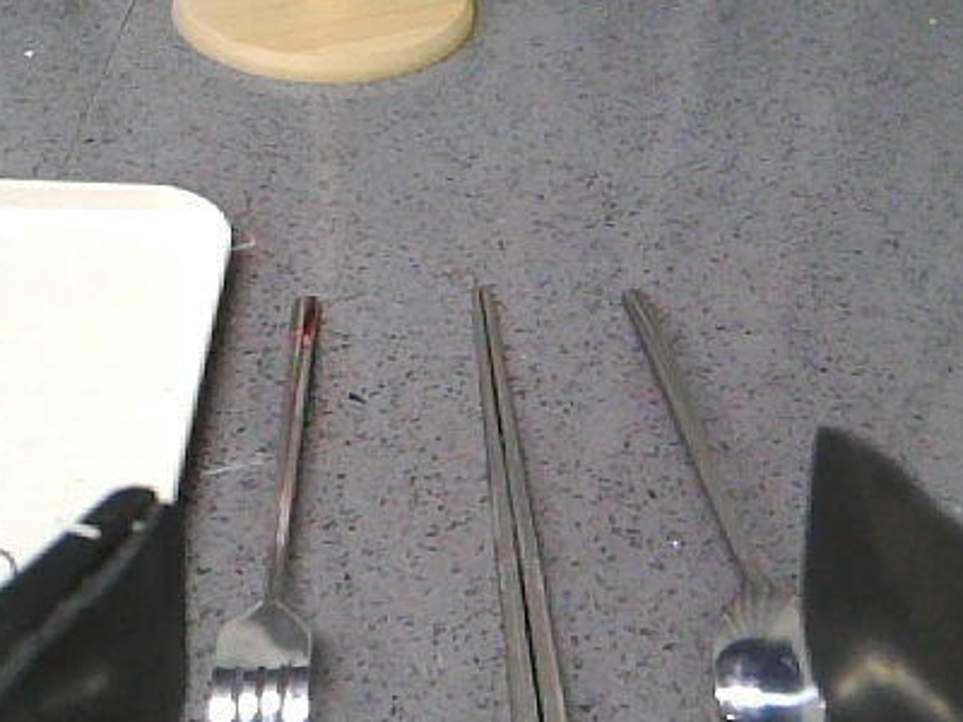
The fingertips will meet the fork after a gripper-frame move of 58 mm left, 138 mm down and 136 mm forward.
Relative to my fingers, the spoon is on my right.
The approach depth from the fingertips to the spoon is about 145 mm.
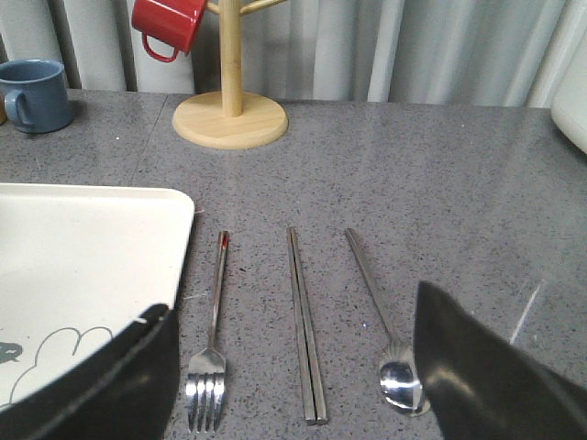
The fingertips will meet the spoon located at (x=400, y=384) after a gripper-frame move of 69 mm right, 145 mm down and 145 mm forward.
Relative to my fingers, the fork is on my left.
The approach depth from the fingertips to the fork is about 147 mm.
